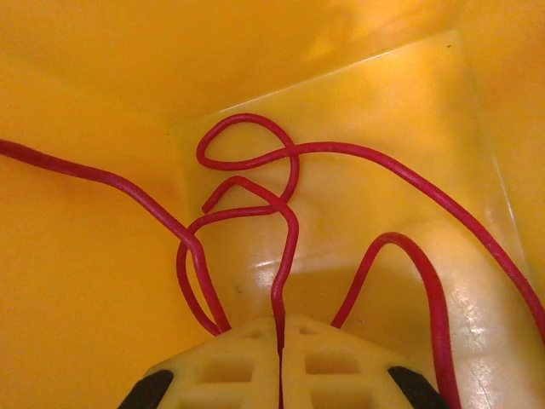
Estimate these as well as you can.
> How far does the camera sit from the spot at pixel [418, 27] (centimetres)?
9.7
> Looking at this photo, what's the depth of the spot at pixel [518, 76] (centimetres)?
8.2
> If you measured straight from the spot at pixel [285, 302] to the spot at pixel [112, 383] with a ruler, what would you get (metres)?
0.056
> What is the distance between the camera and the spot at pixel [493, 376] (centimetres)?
9.6
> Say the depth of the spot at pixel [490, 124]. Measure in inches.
3.8
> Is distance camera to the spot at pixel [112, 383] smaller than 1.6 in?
No.
